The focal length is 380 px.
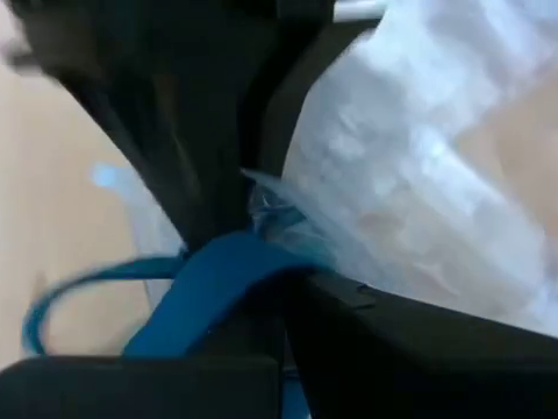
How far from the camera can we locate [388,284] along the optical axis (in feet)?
0.445

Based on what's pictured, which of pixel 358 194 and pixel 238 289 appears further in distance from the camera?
pixel 358 194

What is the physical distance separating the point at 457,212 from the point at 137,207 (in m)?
0.122

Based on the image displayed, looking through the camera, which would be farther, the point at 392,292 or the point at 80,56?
the point at 392,292

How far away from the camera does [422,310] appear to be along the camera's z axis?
0.216 feet

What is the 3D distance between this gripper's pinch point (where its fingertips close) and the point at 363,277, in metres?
0.039

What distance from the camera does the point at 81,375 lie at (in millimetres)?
33

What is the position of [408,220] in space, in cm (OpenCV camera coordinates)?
(4.7, 0.4, 14.3)

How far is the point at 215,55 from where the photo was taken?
0.068 meters

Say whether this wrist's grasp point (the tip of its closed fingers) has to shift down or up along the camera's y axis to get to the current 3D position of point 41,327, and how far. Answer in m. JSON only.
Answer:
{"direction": "down", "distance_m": 0.025}

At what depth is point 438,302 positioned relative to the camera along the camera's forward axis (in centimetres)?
13.3

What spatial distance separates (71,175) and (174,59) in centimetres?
11.3

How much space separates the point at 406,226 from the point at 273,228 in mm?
49

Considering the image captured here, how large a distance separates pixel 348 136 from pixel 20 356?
0.149 m

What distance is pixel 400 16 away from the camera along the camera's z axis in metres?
0.169

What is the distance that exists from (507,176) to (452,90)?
0.133 ft

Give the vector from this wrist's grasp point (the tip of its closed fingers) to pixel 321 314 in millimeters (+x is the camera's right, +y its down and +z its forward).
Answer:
(7, 1, -36)

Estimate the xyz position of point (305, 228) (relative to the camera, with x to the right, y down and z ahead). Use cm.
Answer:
(0.9, 0.7, 14.2)

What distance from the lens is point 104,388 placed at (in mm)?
34

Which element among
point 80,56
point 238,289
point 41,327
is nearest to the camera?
point 80,56

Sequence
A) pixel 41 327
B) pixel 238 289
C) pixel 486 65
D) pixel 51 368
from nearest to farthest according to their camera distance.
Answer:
pixel 51 368, pixel 238 289, pixel 41 327, pixel 486 65

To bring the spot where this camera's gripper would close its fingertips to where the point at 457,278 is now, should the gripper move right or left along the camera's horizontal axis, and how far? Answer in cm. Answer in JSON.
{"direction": "right", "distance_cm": 6.0}

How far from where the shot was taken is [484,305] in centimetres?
13.3

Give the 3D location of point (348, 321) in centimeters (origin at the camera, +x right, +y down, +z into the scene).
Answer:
(1.1, 1.9, 6.4)

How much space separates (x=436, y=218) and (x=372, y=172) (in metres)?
0.028

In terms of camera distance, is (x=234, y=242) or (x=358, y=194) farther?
(x=358, y=194)

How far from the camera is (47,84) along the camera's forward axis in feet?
0.542
